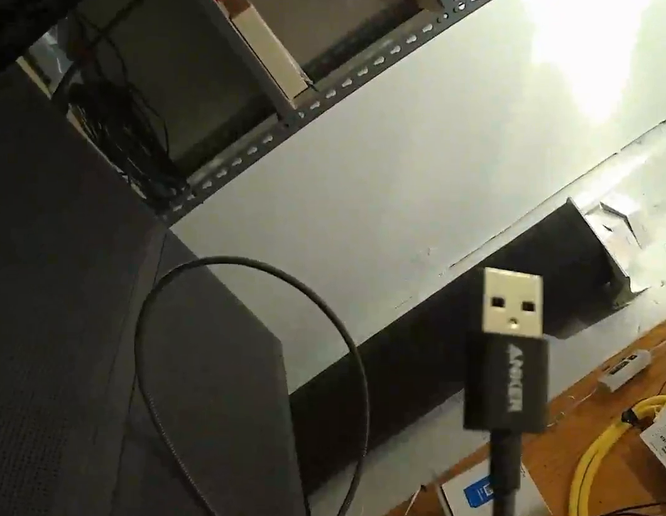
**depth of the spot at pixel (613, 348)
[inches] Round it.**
58 inches

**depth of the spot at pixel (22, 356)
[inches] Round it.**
12 inches

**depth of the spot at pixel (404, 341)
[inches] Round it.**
66 inches

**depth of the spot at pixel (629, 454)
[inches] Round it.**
46 inches

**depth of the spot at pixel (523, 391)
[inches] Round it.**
4 inches

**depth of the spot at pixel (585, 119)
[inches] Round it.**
67 inches

